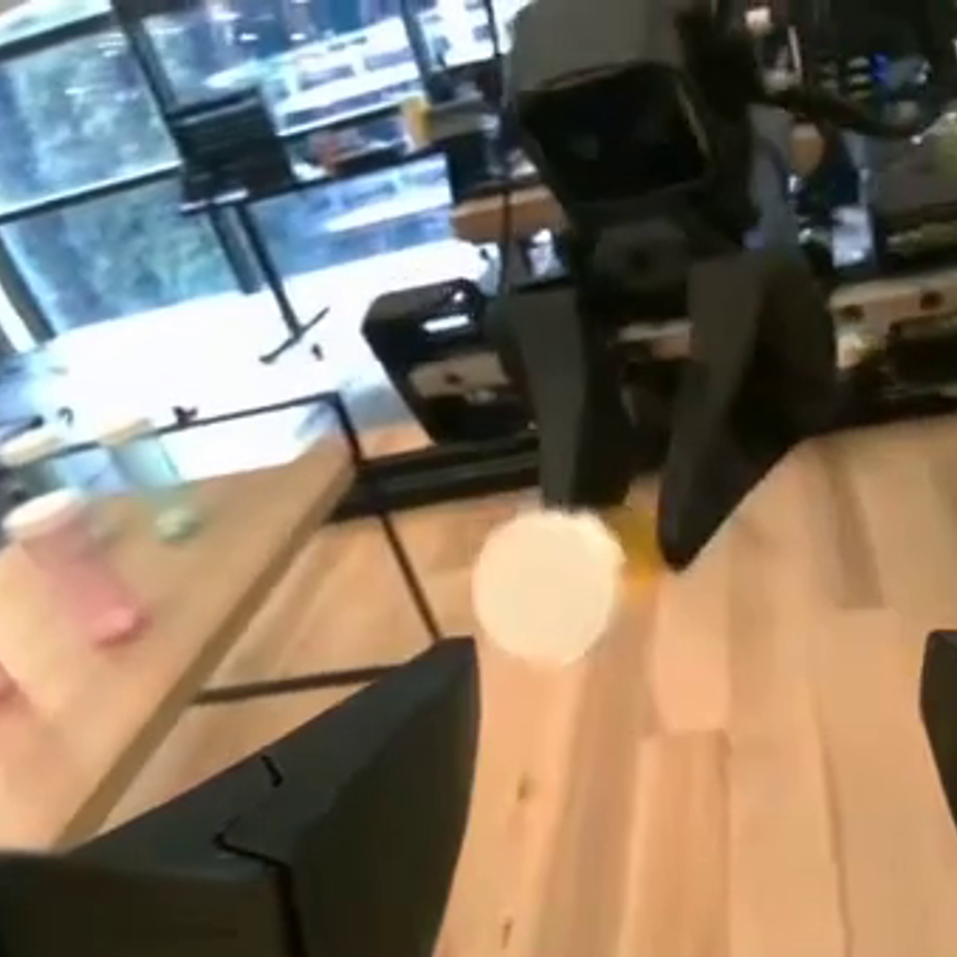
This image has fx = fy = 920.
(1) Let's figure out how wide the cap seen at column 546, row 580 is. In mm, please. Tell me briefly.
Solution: The physical width of the cap seen at column 546, row 580 comes out to 26 millimeters.
